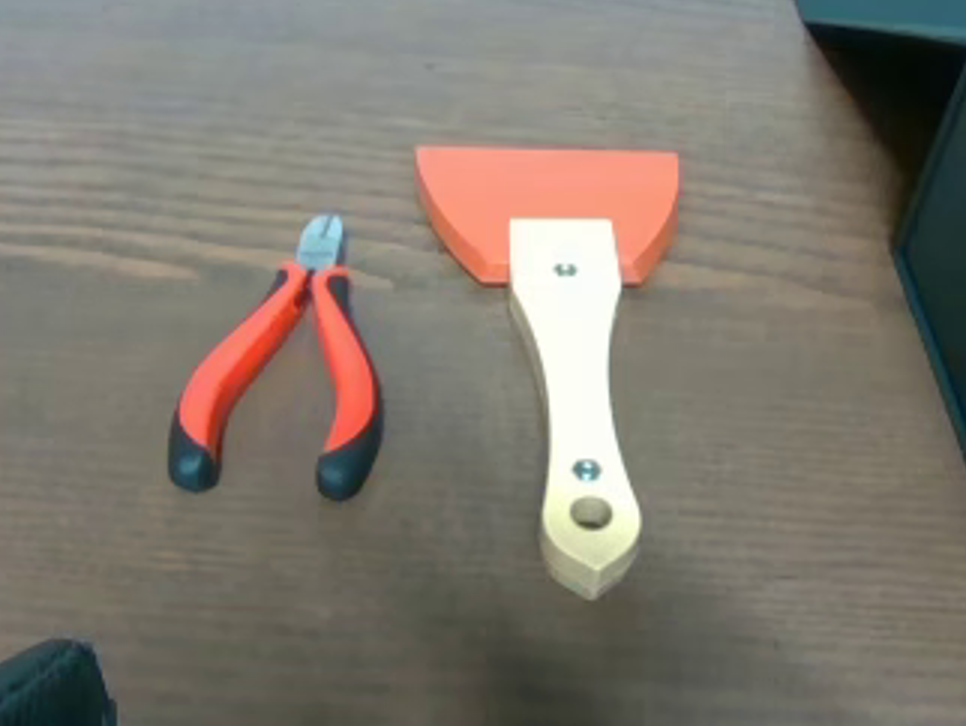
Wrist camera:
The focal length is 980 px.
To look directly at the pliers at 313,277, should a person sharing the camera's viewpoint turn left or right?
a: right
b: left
b: left
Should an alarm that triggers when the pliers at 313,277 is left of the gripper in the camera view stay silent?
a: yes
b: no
b: no
